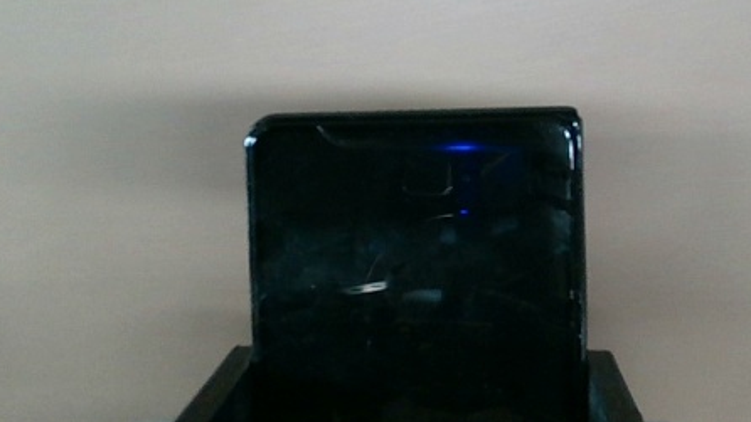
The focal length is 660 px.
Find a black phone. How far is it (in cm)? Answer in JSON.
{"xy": [418, 236], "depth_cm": 13.5}
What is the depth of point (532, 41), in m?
0.19
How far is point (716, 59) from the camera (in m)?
0.20
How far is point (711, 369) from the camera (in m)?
0.21
